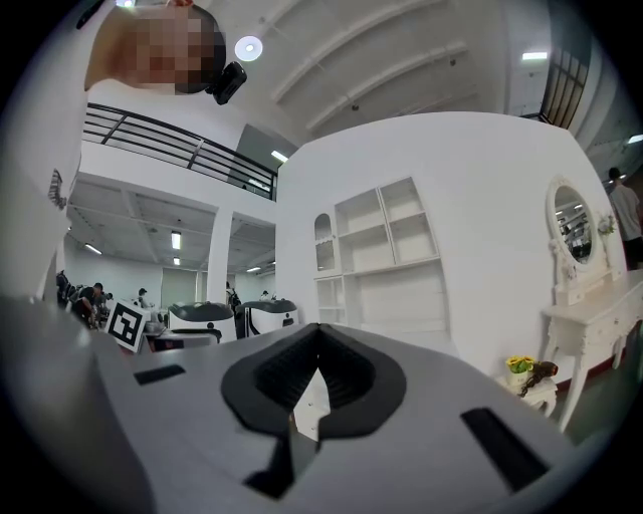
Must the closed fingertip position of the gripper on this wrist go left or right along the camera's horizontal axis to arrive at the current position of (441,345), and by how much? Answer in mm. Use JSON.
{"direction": "right", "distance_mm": 679}

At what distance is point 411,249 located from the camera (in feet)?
3.65

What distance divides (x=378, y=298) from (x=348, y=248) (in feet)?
1.70

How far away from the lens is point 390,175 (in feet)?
4.25

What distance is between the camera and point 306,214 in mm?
2012

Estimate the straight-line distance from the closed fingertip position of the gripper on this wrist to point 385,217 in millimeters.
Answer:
1097

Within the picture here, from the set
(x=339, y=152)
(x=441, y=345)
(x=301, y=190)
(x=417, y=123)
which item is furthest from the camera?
(x=301, y=190)

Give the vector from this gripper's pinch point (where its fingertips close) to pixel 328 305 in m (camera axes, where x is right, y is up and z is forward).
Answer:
(0.071, -0.448, 1.253)

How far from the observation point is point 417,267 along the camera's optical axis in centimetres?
107.2

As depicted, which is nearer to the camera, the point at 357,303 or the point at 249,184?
the point at 357,303

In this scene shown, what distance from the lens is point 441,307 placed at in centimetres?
90.4

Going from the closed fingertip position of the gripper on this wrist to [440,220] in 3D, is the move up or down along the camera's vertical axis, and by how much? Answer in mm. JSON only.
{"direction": "up", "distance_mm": 295}

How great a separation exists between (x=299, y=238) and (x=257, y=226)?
1.20 m

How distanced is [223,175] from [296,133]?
296.6 cm

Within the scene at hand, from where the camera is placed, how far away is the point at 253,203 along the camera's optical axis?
7.785ft

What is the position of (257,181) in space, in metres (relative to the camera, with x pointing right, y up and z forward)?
(-1.262, 1.409, 2.723)

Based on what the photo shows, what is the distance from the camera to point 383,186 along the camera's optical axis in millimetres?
1086

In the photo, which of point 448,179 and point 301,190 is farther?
point 301,190

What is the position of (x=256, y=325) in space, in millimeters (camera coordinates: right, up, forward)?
(-661, -759, 1393)

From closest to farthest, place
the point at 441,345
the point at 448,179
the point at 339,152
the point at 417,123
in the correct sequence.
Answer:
the point at 441,345 → the point at 448,179 → the point at 417,123 → the point at 339,152

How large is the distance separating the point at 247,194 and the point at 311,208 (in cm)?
123.6

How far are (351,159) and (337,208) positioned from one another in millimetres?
800

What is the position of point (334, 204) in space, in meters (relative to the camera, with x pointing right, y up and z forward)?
(0.118, 0.436, 1.343)

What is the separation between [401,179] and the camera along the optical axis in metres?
1.00

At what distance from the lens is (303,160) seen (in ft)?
7.70

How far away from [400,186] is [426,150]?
0.55 meters

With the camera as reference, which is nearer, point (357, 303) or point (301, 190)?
point (357, 303)
